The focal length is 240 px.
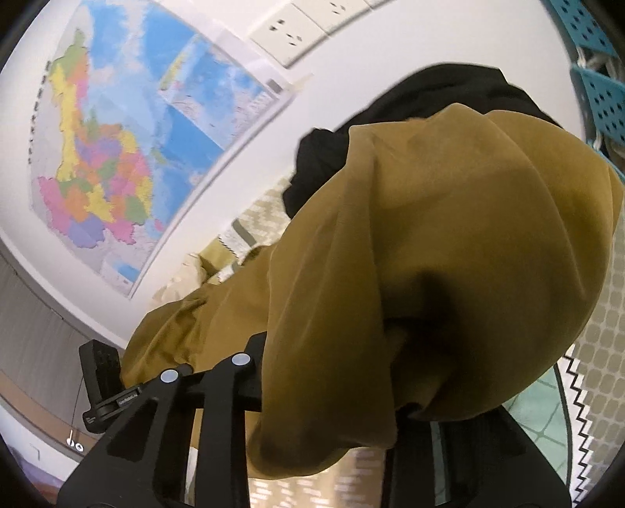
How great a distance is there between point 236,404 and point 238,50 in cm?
42.8

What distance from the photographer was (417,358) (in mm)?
66

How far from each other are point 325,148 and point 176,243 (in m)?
0.474

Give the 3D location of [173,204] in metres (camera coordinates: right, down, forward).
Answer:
(-0.310, -0.106, 0.471)

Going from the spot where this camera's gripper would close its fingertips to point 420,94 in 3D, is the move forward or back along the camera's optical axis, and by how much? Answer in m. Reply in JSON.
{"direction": "forward", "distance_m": 0.095}

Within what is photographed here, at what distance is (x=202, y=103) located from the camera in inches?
12.87

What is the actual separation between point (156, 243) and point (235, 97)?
44.3 cm

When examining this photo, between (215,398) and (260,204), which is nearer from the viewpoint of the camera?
(215,398)

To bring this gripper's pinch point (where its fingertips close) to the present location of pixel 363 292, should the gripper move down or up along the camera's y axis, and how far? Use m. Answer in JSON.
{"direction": "up", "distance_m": 0.025}

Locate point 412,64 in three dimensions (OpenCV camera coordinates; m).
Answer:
(0.157, -0.288, 0.260)

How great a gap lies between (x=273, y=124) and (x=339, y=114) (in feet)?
0.361

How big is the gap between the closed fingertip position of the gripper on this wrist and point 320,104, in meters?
0.336

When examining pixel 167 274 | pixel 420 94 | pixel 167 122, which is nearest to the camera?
pixel 420 94

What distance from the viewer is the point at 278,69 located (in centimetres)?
29.2

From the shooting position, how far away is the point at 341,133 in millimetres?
281

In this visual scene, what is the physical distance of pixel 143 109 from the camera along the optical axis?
313 mm

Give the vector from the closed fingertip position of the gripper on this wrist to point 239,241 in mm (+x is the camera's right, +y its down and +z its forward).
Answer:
(-156, -58, 374)

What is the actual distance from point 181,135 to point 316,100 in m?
0.255

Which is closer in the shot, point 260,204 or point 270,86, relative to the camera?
point 270,86

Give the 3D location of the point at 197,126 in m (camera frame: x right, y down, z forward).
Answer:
(-0.204, -0.226, 0.357)

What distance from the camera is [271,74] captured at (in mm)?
298

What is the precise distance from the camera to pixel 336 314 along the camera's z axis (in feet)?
0.207

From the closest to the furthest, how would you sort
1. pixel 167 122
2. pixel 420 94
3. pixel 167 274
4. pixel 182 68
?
pixel 420 94 → pixel 182 68 → pixel 167 122 → pixel 167 274

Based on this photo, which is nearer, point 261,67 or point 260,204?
point 261,67

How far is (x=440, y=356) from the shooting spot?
0.209 feet

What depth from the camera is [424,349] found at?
0.217ft

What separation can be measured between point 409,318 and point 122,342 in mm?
1743
